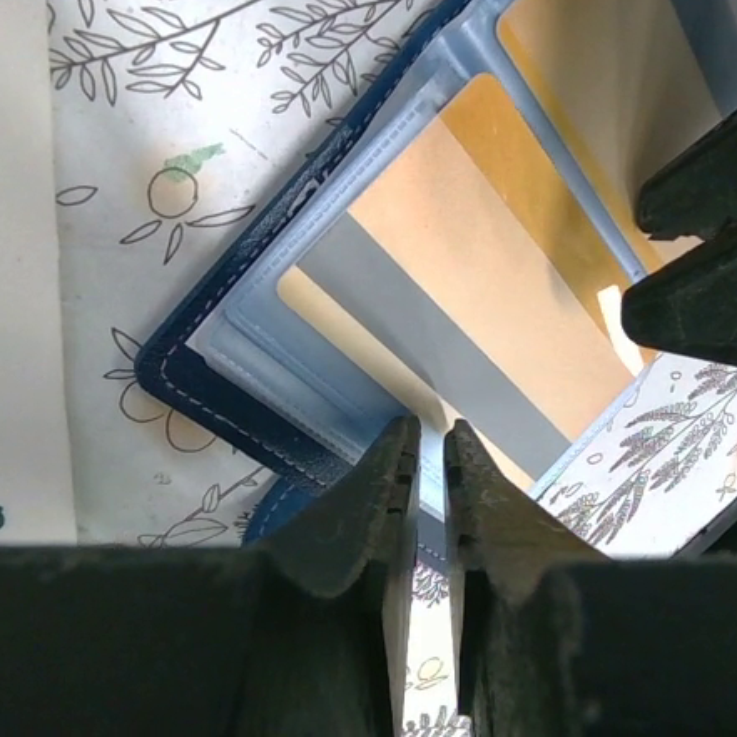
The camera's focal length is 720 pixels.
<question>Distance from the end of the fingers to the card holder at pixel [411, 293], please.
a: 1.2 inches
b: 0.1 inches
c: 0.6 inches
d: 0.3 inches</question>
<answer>a</answer>
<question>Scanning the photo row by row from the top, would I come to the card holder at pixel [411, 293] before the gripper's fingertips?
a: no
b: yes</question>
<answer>b</answer>
